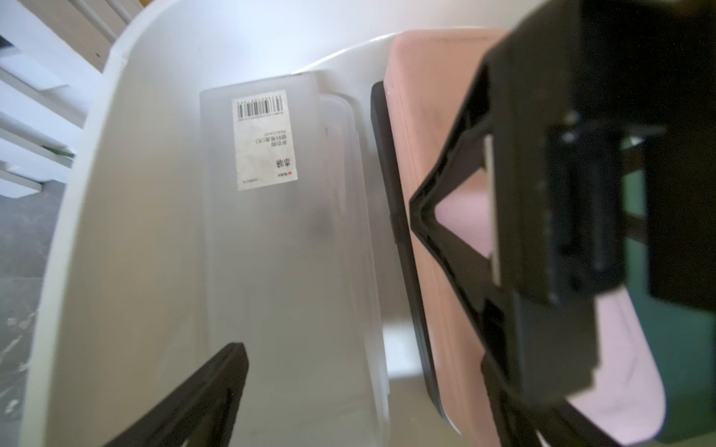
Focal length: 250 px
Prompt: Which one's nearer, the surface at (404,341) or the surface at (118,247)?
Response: the surface at (118,247)

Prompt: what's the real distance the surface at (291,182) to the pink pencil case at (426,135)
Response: about 7 centimetres

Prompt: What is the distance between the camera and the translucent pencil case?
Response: about 12 centimetres

